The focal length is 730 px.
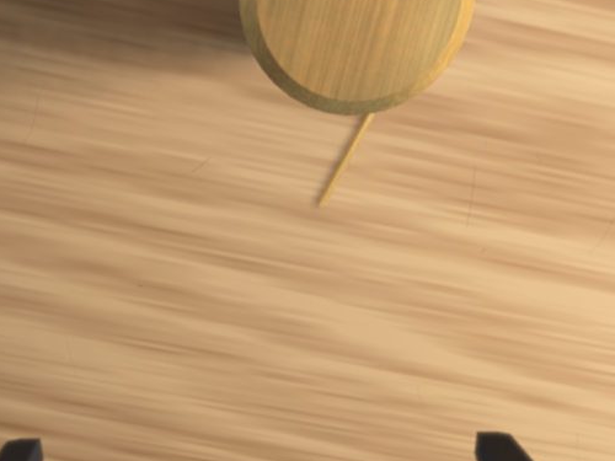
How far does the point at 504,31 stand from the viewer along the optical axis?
0.30m

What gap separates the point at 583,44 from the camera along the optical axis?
0.30 metres

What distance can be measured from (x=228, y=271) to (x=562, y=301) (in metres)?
0.15

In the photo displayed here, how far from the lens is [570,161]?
0.32 metres

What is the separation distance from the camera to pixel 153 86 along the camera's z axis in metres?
0.30

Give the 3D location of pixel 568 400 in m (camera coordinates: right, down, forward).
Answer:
(0.126, 0.082, 0.358)

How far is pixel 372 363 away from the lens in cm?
34.6

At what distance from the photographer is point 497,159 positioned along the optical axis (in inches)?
12.45

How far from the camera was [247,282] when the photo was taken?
329 millimetres

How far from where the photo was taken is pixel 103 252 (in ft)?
1.05

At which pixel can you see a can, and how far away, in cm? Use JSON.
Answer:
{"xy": [356, 9], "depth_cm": 16.3}

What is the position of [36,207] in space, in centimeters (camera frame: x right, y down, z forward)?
(-11.8, -1.0, 31.2)

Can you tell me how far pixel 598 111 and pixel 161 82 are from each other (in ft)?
0.59
